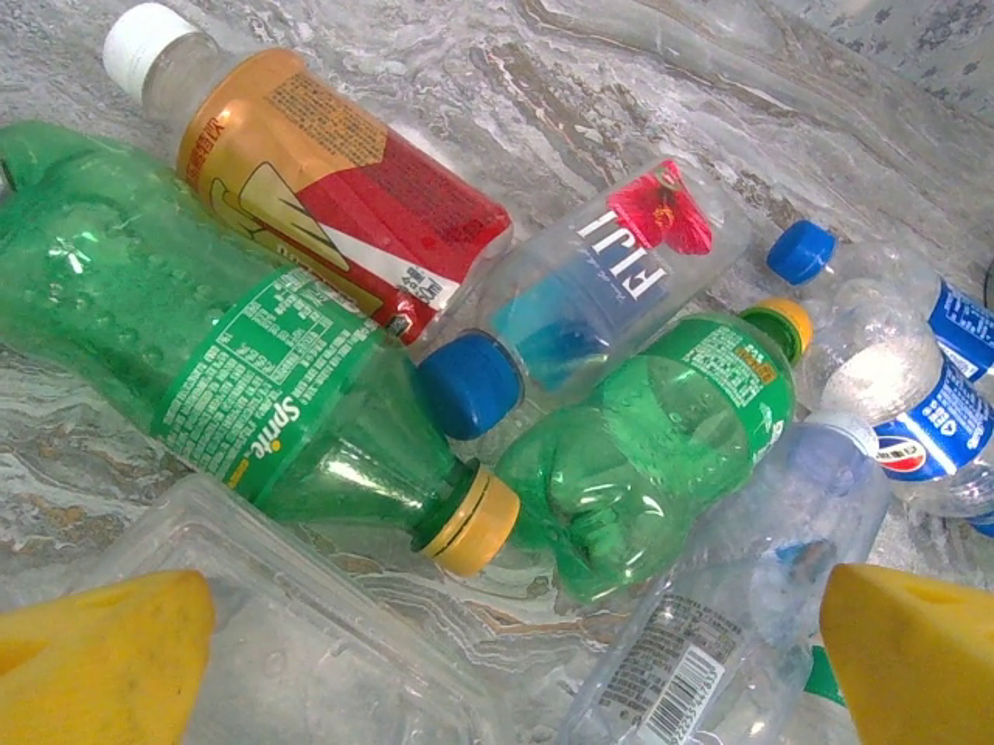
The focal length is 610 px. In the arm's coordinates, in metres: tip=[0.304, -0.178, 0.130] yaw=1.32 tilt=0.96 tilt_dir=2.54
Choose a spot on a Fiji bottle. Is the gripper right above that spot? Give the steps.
Fiji bottle: pixel (598, 286)
Spot straight below the gripper: (348, 627)
Offset right in the picture ≈ 0.058 m
Offset up in the picture ≈ 0.105 m
Picture right, in the arm's axes = (cos(yaw), sin(yaw)) = (cos(1.32), sin(1.32)) = (0.248, 0.969)
Picture up, in the arm's axes = (-sin(yaw), cos(yaw)) = (-0.969, 0.248)
Move = offset right * picture right + offset up * picture up = 0.058 * (0.248, 0.969) + 0.105 * (-0.969, 0.248) = (-0.087, 0.082) m
Target = tip + move = (0.304, -0.178) + (-0.087, 0.082) = (0.217, -0.096) m
Distance to move = sqrt((-0.087)^2 + 0.082^2) = 0.120 m
Lined up (within 0.02 m)? 0.120 >= 0.02, so no
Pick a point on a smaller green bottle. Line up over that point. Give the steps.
Smaller green bottle: pixel (653, 450)
Spot straight below the gripper: (348, 627)
Offset right in the picture ≈ 0.074 m
Offset up in the picture ≈ 0.050 m
Picture right, in the arm's axes = (cos(yaw), sin(yaw)) = (cos(1.32), sin(1.32)) = (0.248, 0.969)
Picture up, in the arm's axes = (-sin(yaw), cos(yaw)) = (-0.969, 0.248)
Move = offset right * picture right + offset up * picture up = 0.074 * (0.248, 0.969) + 0.050 * (-0.969, 0.248) = (-0.030, 0.084) m
Target = tip + move = (0.304, -0.178) + (-0.030, 0.084) = (0.274, -0.094) m
Distance to move = sqrt((-0.030)^2 + 0.084^2) = 0.089 m
Lined up before the move (within 0.02 m)? 0.089 >= 0.02, so no
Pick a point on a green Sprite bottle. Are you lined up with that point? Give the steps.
Green Sprite bottle: pixel (188, 357)
Spot straight below the gripper: (348, 627)
Offset right in the picture ≈ -0.055 m
Offset up in the picture ≈ 0.055 m
Picture right, in the arm's axes = (cos(yaw), sin(yaw)) = (cos(1.32), sin(1.32)) = (0.248, 0.969)
Picture up, in the arm's axes = (-sin(yaw), cos(yaw)) = (-0.969, 0.248)
Move = offset right * picture right + offset up * picture up = -0.055 * (0.248, 0.969) + 0.055 * (-0.969, 0.248) = (-0.067, -0.040) m
Target = tip + move = (0.304, -0.178) + (-0.067, -0.040) = (0.237, -0.218) m
Distance to move = sqrt((-0.067)^2 + (-0.040)^2) = 0.078 m
Lined up (within 0.02 m)? 0.078 >= 0.02, so no
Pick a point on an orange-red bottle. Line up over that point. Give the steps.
Orange-red bottle: pixel (334, 193)
Spot straight below the gripper: (348, 627)
Offset right in the picture ≈ -0.030 m
Offset up in the picture ≈ 0.112 m
Picture right, in the arm's axes = (cos(yaw), sin(yaw)) = (cos(1.32), sin(1.32)) = (0.248, 0.969)
Picture up, in the arm's axes = (-sin(yaw), cos(yaw)) = (-0.969, 0.248)
Move = offset right * picture right + offset up * picture up = -0.030 * (0.248, 0.969) + 0.112 * (-0.969, 0.248) = (-0.116, -0.001) m
Target = tip + move = (0.304, -0.178) + (-0.116, -0.001) = (0.188, -0.179) m
Distance to move = sqrt((-0.116)^2 + (-0.001)^2) = 0.116 m
Lined up before the move (within 0.02 m)? 0.116 >= 0.02, so no
